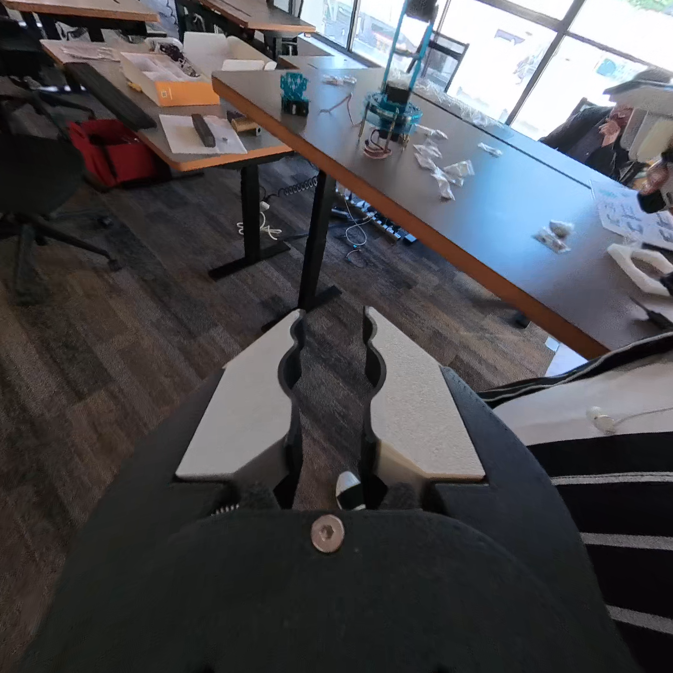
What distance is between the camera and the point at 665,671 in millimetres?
134

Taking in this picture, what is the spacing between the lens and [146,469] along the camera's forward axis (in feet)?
0.212

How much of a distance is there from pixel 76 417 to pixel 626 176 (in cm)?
316.8

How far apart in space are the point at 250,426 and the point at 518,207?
693 mm

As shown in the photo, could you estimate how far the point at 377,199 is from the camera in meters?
0.506

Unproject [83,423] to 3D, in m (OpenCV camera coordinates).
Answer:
(-1.005, 0.345, 1.122)

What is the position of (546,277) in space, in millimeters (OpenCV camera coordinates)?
(335, -94, 449)

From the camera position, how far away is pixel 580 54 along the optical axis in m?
2.596

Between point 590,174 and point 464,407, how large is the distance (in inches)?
42.54

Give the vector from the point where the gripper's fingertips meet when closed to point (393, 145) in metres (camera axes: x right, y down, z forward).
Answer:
(0.125, -0.402, 0.464)

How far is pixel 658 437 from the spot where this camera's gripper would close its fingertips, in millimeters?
232

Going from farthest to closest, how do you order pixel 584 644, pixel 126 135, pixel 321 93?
1. pixel 126 135
2. pixel 321 93
3. pixel 584 644

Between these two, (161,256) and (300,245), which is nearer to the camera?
(161,256)

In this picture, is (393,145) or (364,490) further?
(393,145)

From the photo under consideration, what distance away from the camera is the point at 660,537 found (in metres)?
0.157

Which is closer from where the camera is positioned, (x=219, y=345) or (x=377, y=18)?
(x=219, y=345)

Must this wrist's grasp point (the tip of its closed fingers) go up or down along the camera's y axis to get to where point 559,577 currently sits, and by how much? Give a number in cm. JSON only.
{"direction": "down", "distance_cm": 5.5}

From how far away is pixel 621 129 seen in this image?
53.63 inches

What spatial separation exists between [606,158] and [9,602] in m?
3.338

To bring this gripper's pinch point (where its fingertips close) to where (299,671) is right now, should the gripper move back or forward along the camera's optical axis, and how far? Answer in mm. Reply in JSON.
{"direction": "back", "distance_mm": 116}

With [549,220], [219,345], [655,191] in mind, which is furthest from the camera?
[219,345]

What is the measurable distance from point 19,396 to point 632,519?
68.37 inches

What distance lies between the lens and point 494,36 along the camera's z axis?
2906 mm

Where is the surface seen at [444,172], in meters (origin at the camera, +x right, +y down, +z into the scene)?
(0.228, -0.343, 0.592)

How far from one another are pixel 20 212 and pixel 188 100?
0.830m

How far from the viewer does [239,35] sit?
229.0 cm

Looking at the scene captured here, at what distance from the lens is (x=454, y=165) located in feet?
1.974
